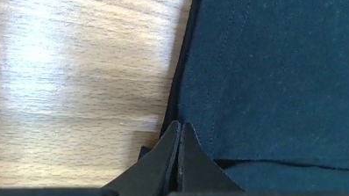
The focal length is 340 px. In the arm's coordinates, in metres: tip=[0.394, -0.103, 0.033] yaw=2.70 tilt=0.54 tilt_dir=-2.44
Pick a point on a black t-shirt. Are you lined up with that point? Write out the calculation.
Black t-shirt: pixel (333, 29)
Going straight down, the gripper lands at: (175, 117)
Error right in the picture ≈ 0.076 m
Error up in the picture ≈ 0.037 m
Picture right, in the arm's axes = (cos(yaw), sin(yaw)) = (cos(2.70), sin(2.70)) = (-0.904, 0.427)
Picture up, in the arm's axes = (-sin(yaw), cos(yaw)) = (-0.427, -0.904)
Move = error right · picture right + error up · picture up = 0.076 · (-0.904, 0.427) + 0.037 · (-0.427, -0.904) = (-0.085, -0.001) m
Goal = tip + move = (0.394, -0.103) + (-0.085, -0.001) = (0.309, -0.104) m
Distance to move = √((-0.085)² + (-0.001)²) = 0.085 m
Lined up (within 0.02 m)? 0.085 ≥ 0.02, so no
